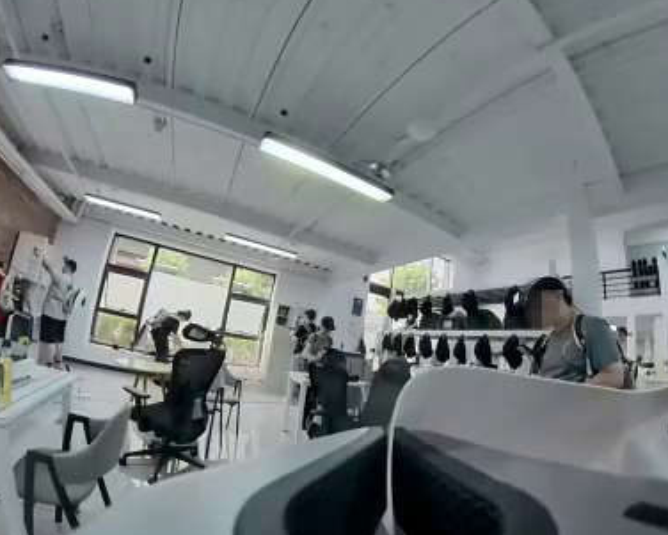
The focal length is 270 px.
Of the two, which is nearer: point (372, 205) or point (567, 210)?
point (567, 210)

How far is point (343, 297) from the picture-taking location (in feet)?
18.549

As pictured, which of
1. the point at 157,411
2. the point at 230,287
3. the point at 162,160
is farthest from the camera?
the point at 230,287

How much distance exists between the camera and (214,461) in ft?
6.186

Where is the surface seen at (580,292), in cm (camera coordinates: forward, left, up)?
(170.6, -208.5, -16.3)

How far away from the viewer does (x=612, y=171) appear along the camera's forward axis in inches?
56.39

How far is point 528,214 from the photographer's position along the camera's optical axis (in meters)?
2.338

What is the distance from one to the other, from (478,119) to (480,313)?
162.1 centimetres

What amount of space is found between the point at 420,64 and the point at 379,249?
3187 millimetres

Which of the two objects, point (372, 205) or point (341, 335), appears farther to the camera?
point (341, 335)

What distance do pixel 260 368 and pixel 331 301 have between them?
6.328 feet

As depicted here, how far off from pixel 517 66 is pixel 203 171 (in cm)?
315.8

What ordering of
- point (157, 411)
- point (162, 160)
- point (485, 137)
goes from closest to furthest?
point (157, 411), point (485, 137), point (162, 160)

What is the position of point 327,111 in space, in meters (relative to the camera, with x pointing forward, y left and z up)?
(1.970, 0.076, 1.210)

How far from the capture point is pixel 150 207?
393.8 cm

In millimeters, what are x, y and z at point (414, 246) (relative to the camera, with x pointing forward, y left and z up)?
(3878, -1197, 335)

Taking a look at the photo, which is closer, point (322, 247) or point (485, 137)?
point (485, 137)

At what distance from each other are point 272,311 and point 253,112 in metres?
3.605

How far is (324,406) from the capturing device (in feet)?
6.491

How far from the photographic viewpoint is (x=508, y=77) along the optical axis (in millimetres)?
1292

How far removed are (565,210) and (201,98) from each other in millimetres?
3358

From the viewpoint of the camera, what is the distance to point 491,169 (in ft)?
6.951

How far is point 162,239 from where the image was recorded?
4.553 meters
